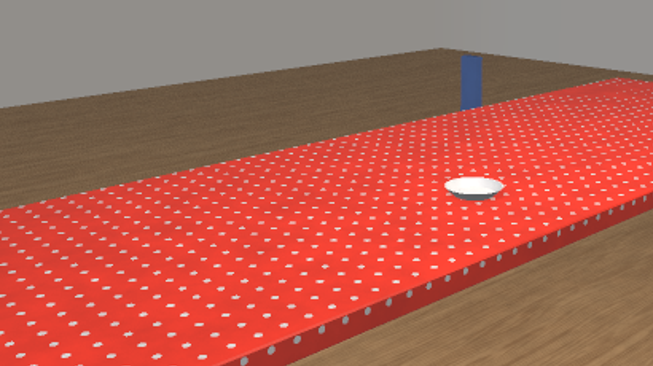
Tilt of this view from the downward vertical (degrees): 73 deg
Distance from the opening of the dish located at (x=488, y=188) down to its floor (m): 0.01 metres
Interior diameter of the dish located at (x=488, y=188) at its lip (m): 0.08 metres
